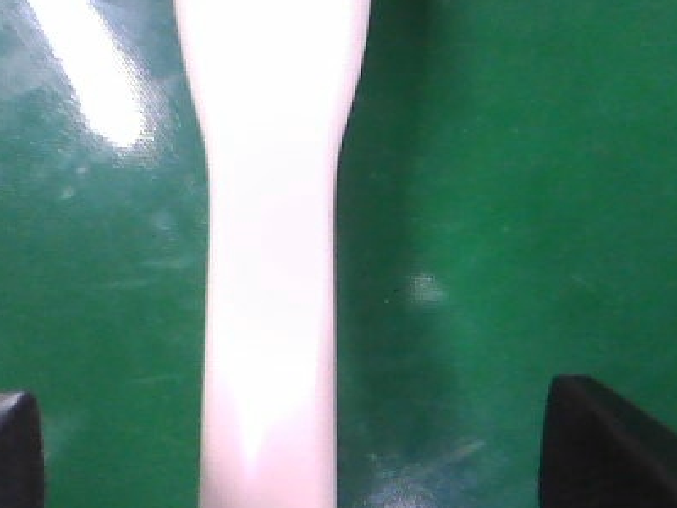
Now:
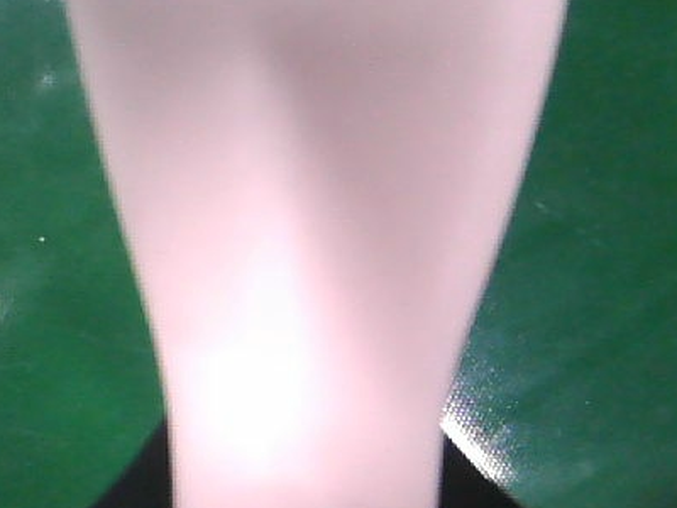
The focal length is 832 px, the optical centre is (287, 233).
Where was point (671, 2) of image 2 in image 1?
[665, 139]
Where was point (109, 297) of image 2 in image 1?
hidden
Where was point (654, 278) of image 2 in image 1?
[665, 353]
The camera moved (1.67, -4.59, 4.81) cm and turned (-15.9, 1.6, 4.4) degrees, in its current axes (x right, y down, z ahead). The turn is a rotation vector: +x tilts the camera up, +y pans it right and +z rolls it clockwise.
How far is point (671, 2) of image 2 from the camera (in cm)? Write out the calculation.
Match in image 1: (665, 139)
Lens distortion: small
With the camera's turn undone = (665, 139) rotated by (15.9, -1.6, -4.4) degrees = (648, -137)
Parallax in y = -137 − 2 = -139 px
Pixels from centre = -137 − 233 = -370 px
Depth = (focal length × move down − pixels from centre × move ahead) ÷ parallax = (832 × (-4.59) − (-370) × 4.81) ÷ (-139) = (-3818.88 − (-1779.7)) ÷ (-139) = -2039.18 ÷ (-139) = 14.7 cm
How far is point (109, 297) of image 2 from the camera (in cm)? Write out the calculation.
Match in image 1: hidden, so can't triangulate
Depth by eye ≈ 17.2 cm
